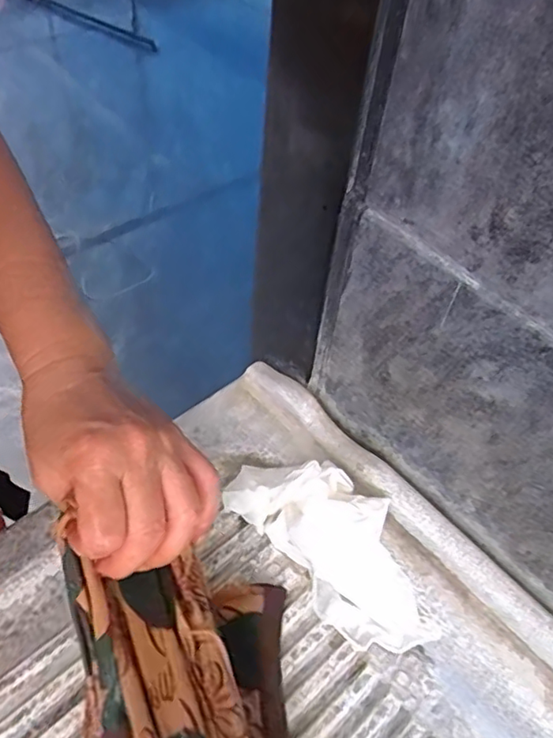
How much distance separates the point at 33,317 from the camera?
0.32 meters

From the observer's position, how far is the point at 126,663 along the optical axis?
0.28 metres

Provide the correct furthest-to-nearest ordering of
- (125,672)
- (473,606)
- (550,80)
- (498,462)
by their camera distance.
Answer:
(473,606)
(498,462)
(125,672)
(550,80)

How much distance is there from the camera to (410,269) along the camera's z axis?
296mm

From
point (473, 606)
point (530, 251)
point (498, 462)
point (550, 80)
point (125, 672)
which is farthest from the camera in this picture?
point (473, 606)

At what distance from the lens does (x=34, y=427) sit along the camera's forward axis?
0.979 ft

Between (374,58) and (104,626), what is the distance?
0.29m

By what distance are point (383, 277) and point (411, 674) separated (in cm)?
24.7

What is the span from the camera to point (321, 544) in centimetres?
36.5

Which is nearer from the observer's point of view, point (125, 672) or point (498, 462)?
point (125, 672)

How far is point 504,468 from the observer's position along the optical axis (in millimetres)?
319

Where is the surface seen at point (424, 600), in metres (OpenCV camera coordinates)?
(0.090, 0.141, 0.356)

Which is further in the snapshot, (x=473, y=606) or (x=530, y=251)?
(x=473, y=606)

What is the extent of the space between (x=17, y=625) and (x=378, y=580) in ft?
0.72

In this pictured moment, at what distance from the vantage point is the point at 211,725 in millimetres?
267

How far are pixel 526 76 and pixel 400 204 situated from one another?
8.5 cm

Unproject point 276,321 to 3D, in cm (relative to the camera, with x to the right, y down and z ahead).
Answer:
(0.0, -3.5, 42.3)

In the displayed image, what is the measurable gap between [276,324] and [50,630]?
0.795ft

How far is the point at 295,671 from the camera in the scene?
0.35 meters

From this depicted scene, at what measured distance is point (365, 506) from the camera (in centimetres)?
36.2

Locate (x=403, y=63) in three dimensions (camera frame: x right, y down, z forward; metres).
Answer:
(0.052, -0.125, 0.240)

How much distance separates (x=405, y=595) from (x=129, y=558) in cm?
18.0

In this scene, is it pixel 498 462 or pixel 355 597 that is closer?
pixel 498 462
